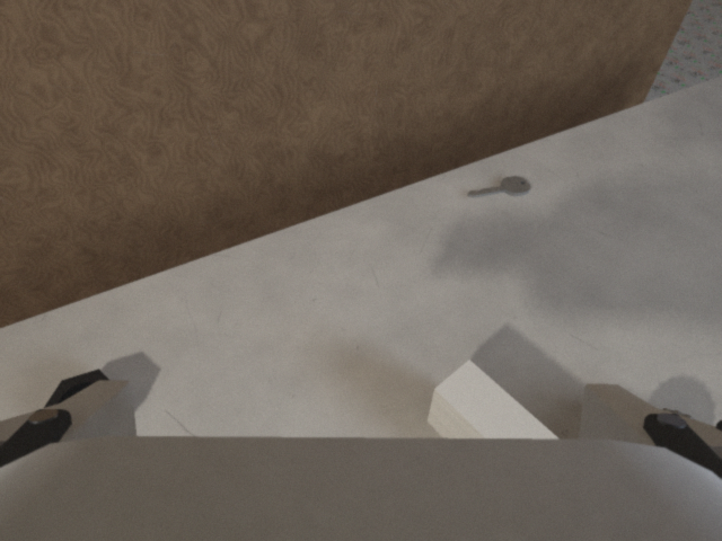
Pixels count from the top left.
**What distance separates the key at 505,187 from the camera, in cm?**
It's 36.4 centimetres away.

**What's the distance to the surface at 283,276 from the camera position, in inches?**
About 12.1 inches.

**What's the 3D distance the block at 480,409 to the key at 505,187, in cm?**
Straight line: 21.6 centimetres.

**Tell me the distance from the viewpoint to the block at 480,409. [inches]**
The depth is 8.0 inches.

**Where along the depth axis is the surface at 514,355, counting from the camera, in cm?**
Around 26.4 centimetres.

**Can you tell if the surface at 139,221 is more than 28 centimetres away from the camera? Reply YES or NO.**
YES

